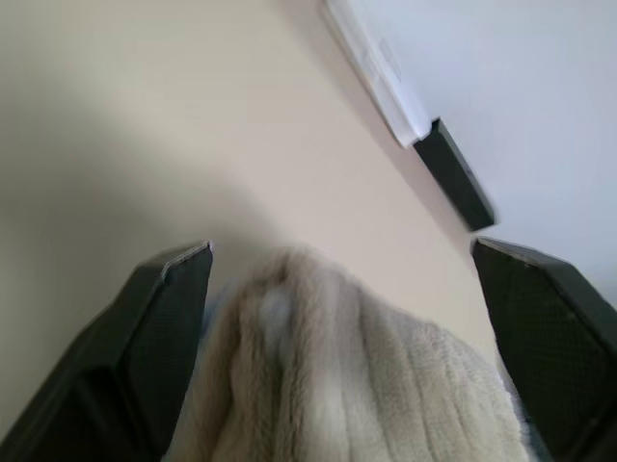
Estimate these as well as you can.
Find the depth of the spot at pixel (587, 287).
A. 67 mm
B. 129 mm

A.

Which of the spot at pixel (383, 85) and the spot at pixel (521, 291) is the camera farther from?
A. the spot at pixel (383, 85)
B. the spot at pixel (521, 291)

A.

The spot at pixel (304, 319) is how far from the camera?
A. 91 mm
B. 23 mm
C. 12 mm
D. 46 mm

A.

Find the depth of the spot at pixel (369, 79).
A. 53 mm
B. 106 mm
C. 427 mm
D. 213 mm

C.

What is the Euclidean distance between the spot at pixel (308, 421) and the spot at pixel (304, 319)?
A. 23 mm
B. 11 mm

A.

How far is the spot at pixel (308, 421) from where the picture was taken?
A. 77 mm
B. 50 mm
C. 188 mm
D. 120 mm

A.

